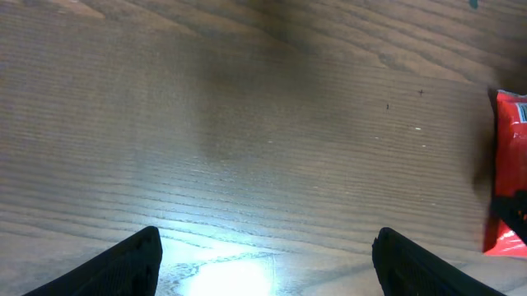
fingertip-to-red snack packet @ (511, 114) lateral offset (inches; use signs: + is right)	10
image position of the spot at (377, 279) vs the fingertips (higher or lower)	lower
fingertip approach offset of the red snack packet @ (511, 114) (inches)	7
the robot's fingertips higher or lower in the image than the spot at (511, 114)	lower
